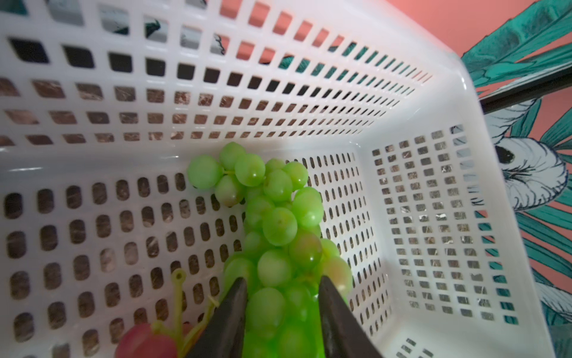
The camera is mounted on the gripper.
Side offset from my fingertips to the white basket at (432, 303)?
right: 0.151 metres
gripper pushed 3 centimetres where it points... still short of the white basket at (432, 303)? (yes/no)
yes
